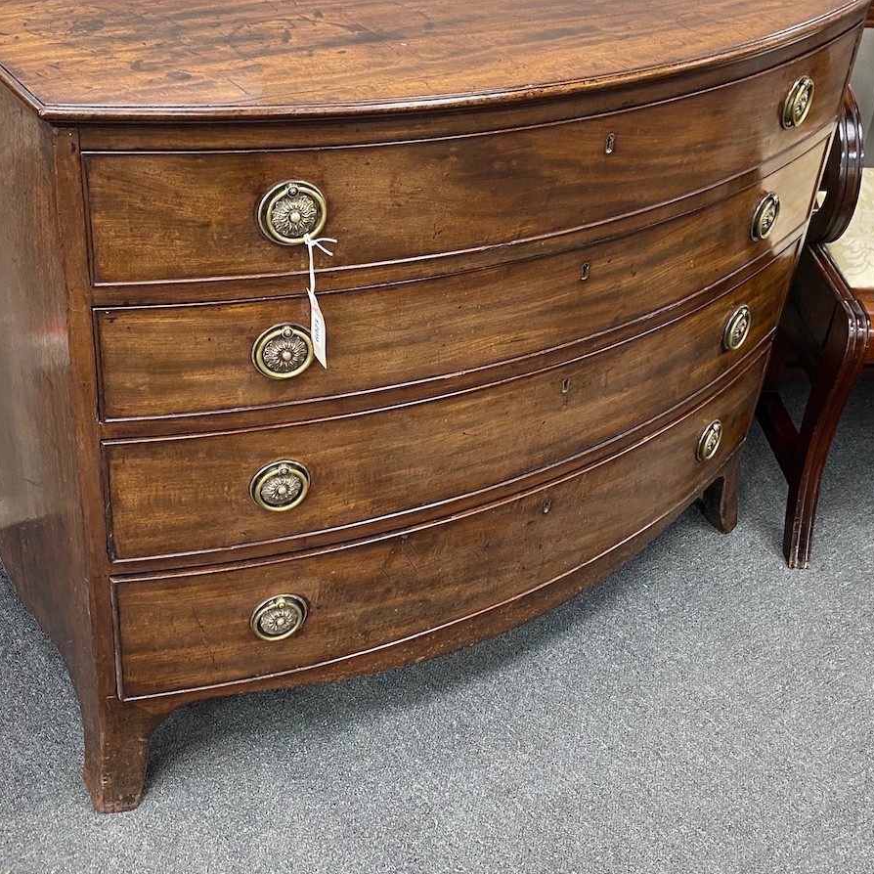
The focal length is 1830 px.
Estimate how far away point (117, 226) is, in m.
1.767
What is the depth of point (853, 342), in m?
2.489
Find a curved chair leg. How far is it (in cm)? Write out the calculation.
Location: (823, 423)
Opposite edges: (787, 563), (854, 301)
Size in pixels = √((854 - 787)² + (563 - 301)²) = 270 px
True size ≈ 38.4 cm
Depth = focal length × true size / size in pixels = 1830 × 38.4 / 270 = 260.3 cm
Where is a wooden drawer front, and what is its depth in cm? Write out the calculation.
Location: (446, 180)
Opposite edges: (97, 240), (837, 108)
Size in pixels = √((837 - 97)² + (240 - 108)²) = 752 px
True size ≈ 76.5 cm
Depth = focal length × true size / size in pixels = 1830 × 76.5 / 752 = 186.2 cm
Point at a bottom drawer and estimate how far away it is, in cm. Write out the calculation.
Location: (415, 568)
Opposite edges: (121, 670), (748, 423)
Size in pixels = √((748 - 121)² + (670 - 423)²) = 674 px
True size ≈ 78.6 cm
Depth = focal length × true size / size in pixels = 1830 × 78.6 / 674 = 213.4 cm
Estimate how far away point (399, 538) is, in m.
2.084
